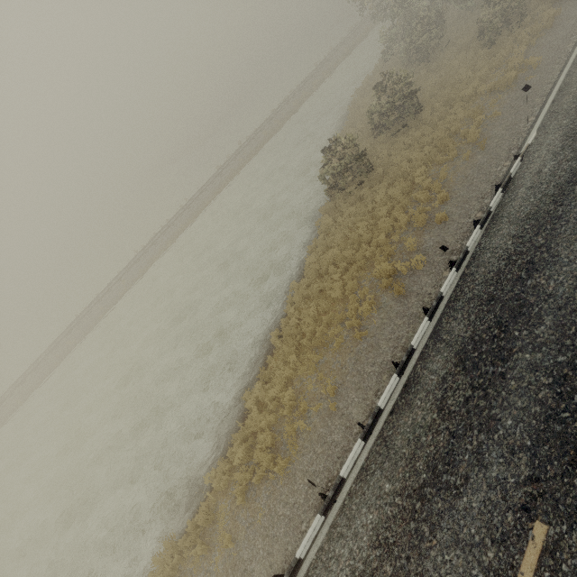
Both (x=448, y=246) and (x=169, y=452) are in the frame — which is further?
(x=169, y=452)

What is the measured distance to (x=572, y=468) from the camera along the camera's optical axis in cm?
576

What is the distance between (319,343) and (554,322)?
6757 millimetres

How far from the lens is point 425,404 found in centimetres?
796

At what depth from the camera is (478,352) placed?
800 centimetres

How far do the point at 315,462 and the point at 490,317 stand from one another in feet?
22.2

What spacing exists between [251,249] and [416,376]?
49.2 ft

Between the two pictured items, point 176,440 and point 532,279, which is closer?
point 532,279

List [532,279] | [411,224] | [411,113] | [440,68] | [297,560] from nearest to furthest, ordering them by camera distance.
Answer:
[297,560] < [532,279] < [411,224] < [411,113] < [440,68]

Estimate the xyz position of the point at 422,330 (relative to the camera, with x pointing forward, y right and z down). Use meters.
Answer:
(8.59, 3.98, 1.25)

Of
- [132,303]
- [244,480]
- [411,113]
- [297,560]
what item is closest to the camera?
[297,560]

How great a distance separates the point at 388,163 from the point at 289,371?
13327 mm

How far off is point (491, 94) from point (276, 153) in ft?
66.4

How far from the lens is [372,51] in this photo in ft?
114

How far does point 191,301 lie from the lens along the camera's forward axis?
21.2 m

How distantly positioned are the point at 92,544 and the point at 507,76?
96.8 ft

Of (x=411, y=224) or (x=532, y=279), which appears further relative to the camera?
(x=411, y=224)

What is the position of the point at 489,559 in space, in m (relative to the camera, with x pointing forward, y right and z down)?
(5.63, 3.93, 5.29)

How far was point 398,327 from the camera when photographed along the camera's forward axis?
10.1 metres

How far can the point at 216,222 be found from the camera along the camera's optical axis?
1126 inches

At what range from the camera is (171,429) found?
14.0 meters
